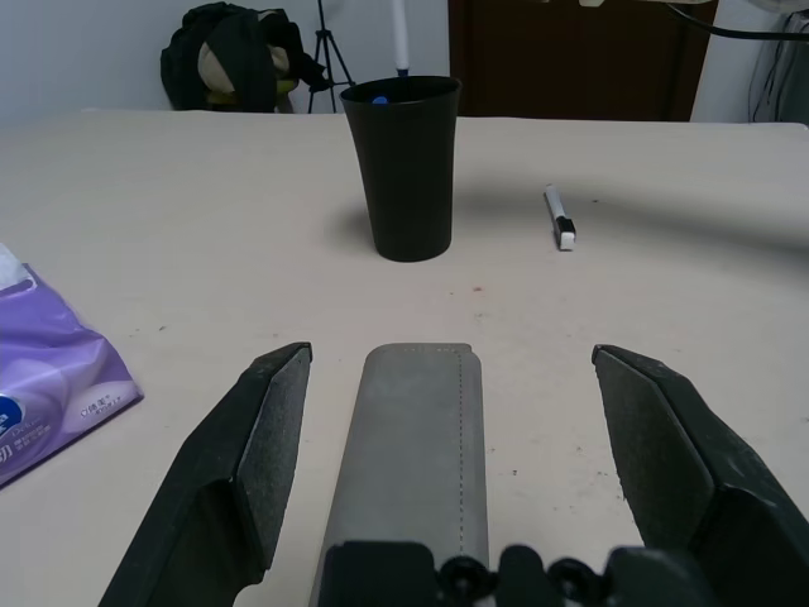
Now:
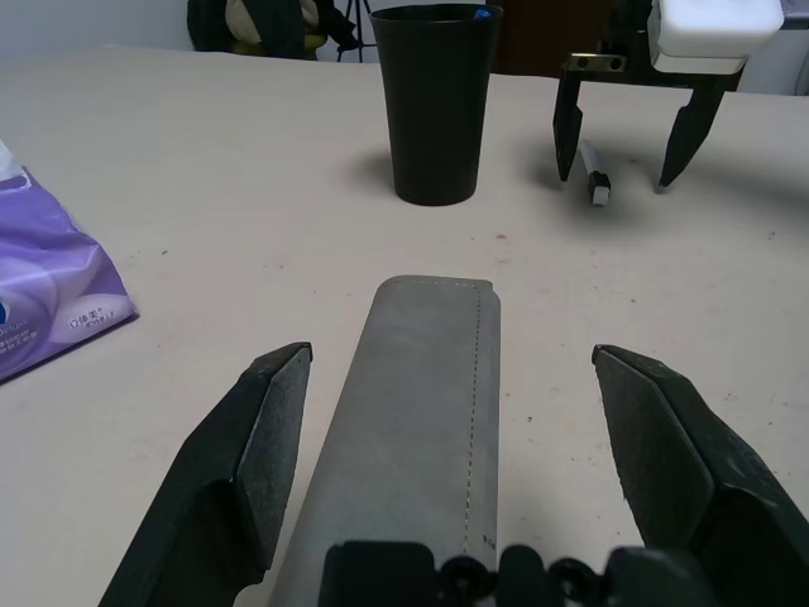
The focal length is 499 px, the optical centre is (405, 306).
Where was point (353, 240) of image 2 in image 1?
[340, 303]
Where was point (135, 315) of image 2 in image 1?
[140, 397]
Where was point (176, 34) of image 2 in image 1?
[151, 89]
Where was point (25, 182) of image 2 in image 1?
[31, 284]
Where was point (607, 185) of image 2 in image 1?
[572, 230]
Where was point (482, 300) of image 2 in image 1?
[462, 364]
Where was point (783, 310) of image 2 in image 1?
[738, 344]
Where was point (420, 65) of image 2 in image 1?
[389, 140]
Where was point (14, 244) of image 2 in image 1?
[26, 346]
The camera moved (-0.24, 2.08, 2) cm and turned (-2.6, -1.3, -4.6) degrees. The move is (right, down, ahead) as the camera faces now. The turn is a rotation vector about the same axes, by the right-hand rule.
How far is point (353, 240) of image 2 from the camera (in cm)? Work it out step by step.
In image 1: (340, 303)
Lens distortion: small
Corrected for the turn = (340, 303) rotated by (2.6, 1.3, 4.6) degrees = (353, 276)
Parallax in y = 276 - 240 = 36 px
Pixels from centre = 276 - 306 = -30 px
Depth = (focal length × move down - pixels from centre × move ahead) / parallax = (499 × 2.08 - (-30) × 2) / 36 = (1037.92 - (-60)) / 36 = 1097.92 / 36 = 30.5 cm
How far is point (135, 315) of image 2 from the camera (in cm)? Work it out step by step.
In image 1: (140, 397)
Lens distortion: small
Corrected for the turn = (140, 397) rotated by (2.6, 1.3, 4.6) degrees = (151, 352)
Parallax in y = 352 - 315 = 37 px
Pixels from centre = 352 - 306 = 46 px
Depth = (focal length × move down - pixels from centre × move ahead) / parallax = (499 × 2.08 - 46 × 2) / 37 = (1037.92 - 92) / 37 = 945.92 / 37 = 25.6 cm
